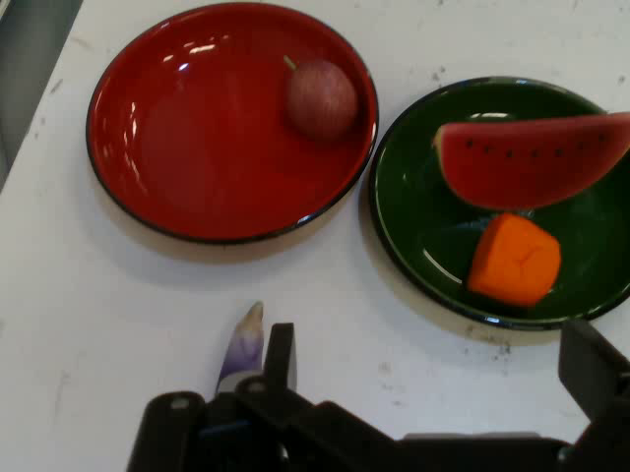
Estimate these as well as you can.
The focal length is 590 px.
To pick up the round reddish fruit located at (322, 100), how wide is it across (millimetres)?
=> 58 mm
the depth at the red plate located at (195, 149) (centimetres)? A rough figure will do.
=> 53 cm
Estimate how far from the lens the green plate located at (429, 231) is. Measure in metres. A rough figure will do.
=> 0.49 m
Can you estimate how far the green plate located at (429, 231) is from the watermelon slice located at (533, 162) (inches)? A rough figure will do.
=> 4 in
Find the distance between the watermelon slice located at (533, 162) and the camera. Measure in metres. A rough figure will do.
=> 0.45 m
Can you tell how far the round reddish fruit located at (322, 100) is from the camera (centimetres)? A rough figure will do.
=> 48 cm
